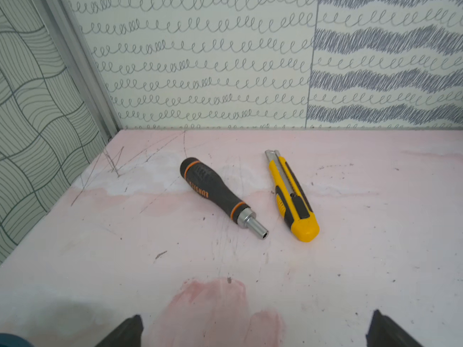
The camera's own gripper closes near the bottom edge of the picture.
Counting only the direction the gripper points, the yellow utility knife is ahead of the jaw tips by 0.194 metres.
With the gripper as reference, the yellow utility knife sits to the right.
